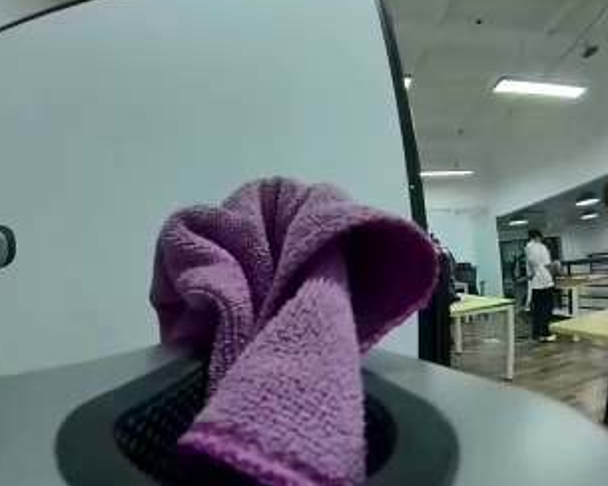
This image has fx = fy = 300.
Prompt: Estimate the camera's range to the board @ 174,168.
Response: 420 millimetres

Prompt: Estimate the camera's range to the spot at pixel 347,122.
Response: 423 millimetres

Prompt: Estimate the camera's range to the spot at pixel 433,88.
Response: 3858 millimetres

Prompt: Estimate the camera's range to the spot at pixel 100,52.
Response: 428 millimetres

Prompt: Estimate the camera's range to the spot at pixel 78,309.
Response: 404 millimetres

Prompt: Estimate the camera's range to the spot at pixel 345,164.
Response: 419 millimetres

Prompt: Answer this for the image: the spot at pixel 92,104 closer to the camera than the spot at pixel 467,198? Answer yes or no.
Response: yes

